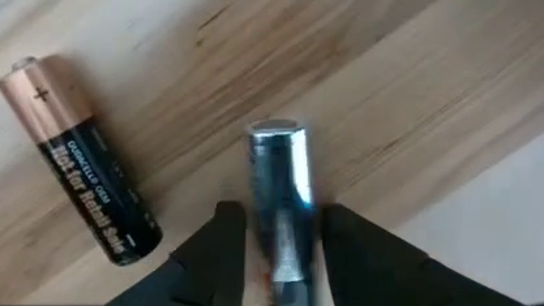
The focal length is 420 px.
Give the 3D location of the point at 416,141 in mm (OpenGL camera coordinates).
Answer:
(32, 3, -95)

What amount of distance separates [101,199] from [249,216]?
0.109ft

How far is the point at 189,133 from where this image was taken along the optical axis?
91mm

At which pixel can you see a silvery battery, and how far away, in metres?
(279,220), 0.096 metres

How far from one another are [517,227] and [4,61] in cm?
12.1

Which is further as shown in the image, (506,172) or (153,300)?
(506,172)

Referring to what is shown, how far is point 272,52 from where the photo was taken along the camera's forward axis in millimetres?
86

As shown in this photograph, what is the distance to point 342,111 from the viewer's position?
0.301 feet

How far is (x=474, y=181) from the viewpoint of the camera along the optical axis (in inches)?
3.92

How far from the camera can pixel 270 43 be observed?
3.37 inches

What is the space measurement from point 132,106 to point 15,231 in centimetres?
4.3

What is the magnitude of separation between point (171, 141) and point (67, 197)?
0.028 metres

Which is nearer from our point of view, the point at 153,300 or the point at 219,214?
the point at 153,300

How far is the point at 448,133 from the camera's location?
9.5 centimetres

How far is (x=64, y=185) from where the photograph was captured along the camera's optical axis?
0.286ft

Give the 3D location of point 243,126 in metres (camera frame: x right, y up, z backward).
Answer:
(-0.006, 0.006, -0.091)

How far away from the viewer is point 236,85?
8.8 centimetres
